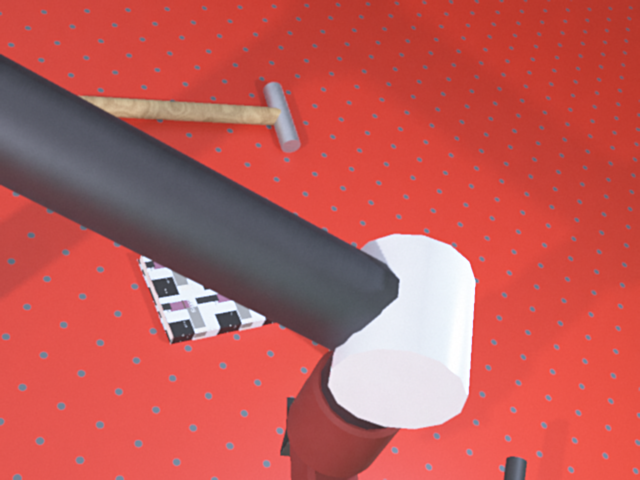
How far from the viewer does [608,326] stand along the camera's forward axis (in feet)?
4.286

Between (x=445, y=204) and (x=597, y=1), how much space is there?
77.9 centimetres

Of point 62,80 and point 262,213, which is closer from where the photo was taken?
point 262,213

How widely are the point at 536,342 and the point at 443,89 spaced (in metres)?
0.474

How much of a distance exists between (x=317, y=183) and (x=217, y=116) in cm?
16.3

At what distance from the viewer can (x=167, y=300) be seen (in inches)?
41.43

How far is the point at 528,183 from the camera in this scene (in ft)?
4.717

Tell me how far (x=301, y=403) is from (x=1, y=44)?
0.809 m

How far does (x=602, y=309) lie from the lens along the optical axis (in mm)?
1323

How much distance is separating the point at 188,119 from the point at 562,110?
27.03 inches

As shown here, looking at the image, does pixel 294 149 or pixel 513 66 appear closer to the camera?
pixel 294 149

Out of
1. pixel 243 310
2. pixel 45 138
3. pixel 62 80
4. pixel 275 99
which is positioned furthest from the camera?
pixel 275 99

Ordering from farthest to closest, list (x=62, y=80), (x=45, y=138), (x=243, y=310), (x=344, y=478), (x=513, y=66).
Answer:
(x=513, y=66) → (x=62, y=80) → (x=243, y=310) → (x=344, y=478) → (x=45, y=138)

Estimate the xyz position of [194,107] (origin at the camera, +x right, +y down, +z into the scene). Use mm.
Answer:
(-167, -177, 1243)

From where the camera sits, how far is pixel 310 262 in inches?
20.31

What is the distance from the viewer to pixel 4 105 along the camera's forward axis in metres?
0.462

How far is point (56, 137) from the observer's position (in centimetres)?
47.0

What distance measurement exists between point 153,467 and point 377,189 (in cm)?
53.6

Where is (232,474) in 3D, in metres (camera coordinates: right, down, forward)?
(-0.091, 0.244, 0.969)

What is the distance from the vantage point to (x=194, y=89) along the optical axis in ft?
4.270

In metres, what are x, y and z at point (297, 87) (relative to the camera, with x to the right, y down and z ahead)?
(-0.033, -0.226, 1.382)

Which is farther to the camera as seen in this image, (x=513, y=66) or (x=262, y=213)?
(x=513, y=66)

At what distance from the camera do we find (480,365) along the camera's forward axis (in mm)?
1179
